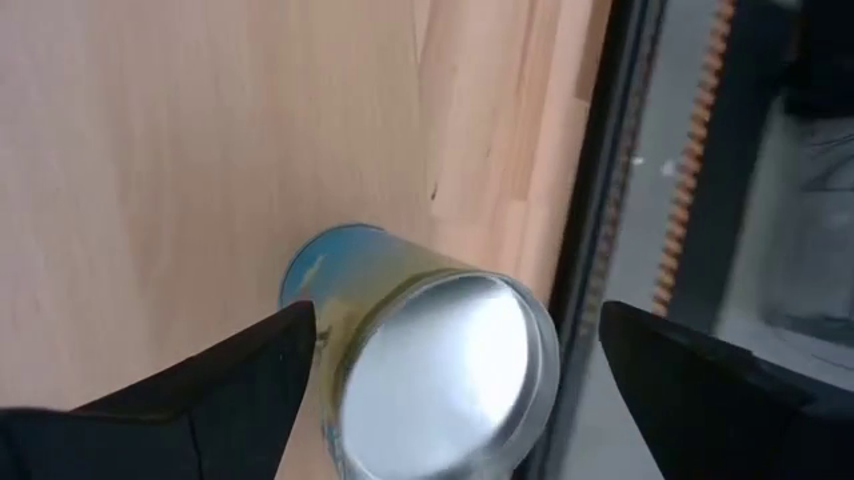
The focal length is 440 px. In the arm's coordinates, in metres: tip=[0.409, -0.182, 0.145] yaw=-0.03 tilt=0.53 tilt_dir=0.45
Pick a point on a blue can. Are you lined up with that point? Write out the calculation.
Blue can: at (427, 348)
Spot straight below the gripper: (428, 298)
Offset right in the picture ≈ -0.001 m
Offset up in the picture ≈ -0.016 m
Picture right, in the arm's axes = (cos(yaw), sin(yaw)) = (cos(-0.03), sin(-0.03)) = (1.000, -0.030)
Picture up, in the arm's axes = (-sin(yaw), cos(yaw)) = (0.030, 1.000)
Move = offset right × picture right + offset up × picture up = -0.001 × (1.000, -0.030) + (-0.016) × (0.030, 1.000) = (-0.001, -0.016) m
New position = tip + move = (0.409, -0.182) + (-0.001, -0.016) = (0.408, -0.198) m
Length of the move = √((-0.001)² + (-0.016)²) = 0.016 m
Lined up (within 0.02 m)? 0.016 < 0.02, so yes
